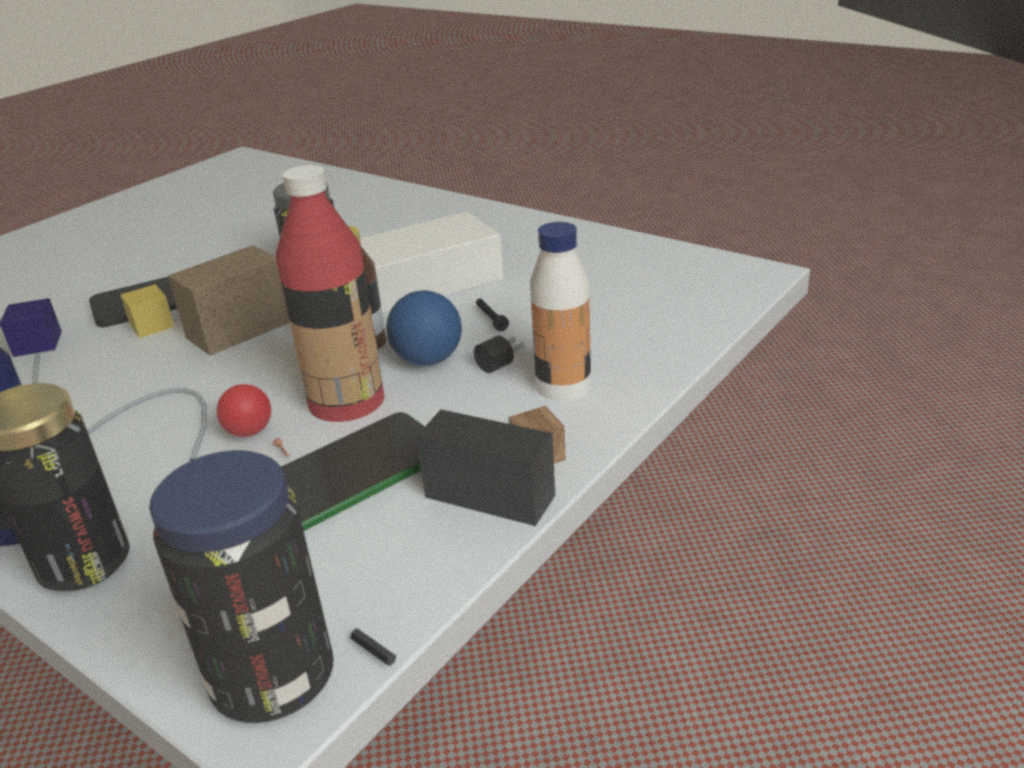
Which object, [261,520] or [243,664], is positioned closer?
[261,520]

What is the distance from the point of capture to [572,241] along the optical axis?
27.68 inches

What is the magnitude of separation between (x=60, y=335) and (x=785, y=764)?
3.441ft

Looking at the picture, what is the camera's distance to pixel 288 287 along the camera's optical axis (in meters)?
0.703

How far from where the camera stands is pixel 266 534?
1.492 ft

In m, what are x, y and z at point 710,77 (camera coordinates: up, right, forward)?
(1.397, 0.905, 4.223)

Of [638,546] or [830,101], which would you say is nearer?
[638,546]

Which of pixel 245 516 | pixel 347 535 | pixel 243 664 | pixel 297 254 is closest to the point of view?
pixel 245 516

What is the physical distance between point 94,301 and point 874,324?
183.0 cm

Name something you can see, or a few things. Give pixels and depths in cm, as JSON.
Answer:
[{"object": "bottle", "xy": [327, 303], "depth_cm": 70.2}, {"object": "block", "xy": [487, 466], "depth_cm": 62.5}]

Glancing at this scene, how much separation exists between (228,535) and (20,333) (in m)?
0.562

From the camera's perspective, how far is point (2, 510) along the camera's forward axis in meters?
0.637

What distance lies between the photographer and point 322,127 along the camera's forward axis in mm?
3941

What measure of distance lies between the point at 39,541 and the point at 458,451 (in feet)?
0.883

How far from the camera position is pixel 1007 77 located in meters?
3.925

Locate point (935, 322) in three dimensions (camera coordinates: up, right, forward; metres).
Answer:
(0.148, 1.019, 2.229)

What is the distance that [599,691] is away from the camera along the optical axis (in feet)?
4.515

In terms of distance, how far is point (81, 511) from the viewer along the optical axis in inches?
22.89
